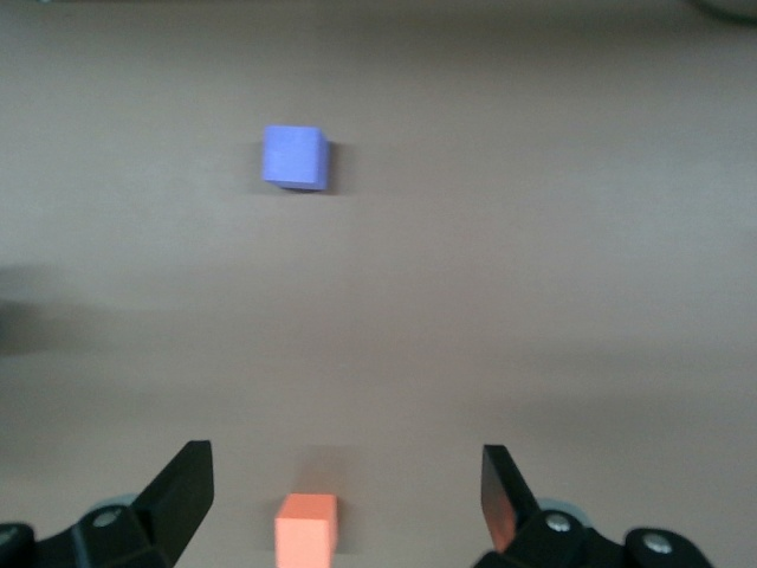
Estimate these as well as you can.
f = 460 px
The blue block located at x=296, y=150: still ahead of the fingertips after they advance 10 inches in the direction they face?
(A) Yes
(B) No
A
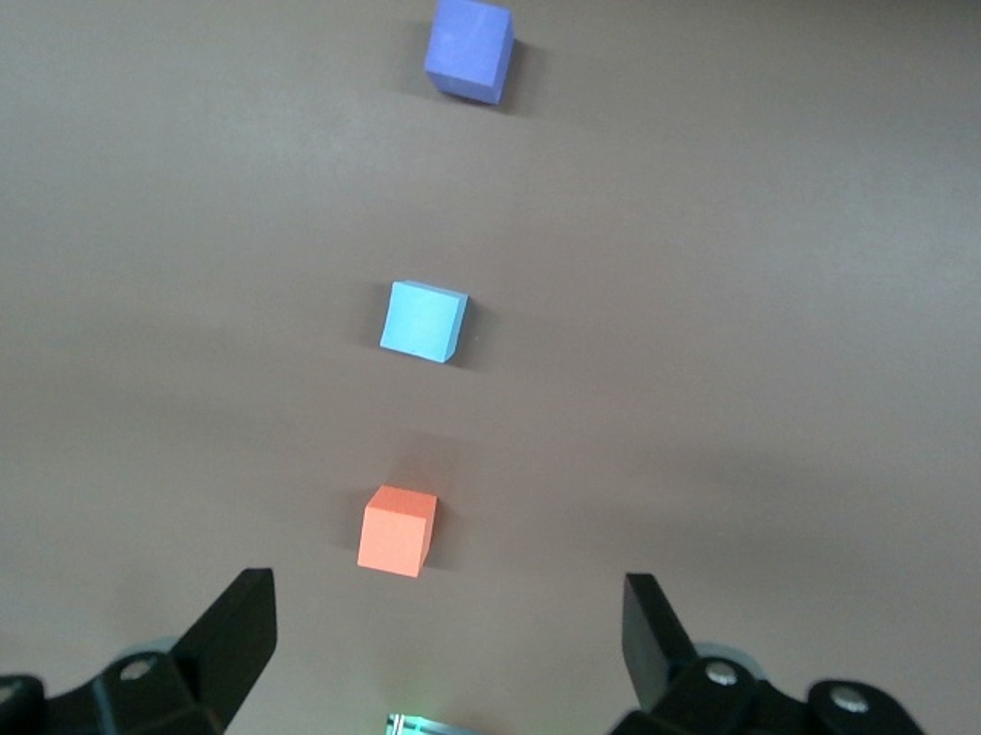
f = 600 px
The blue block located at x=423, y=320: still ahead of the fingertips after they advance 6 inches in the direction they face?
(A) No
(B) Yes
B
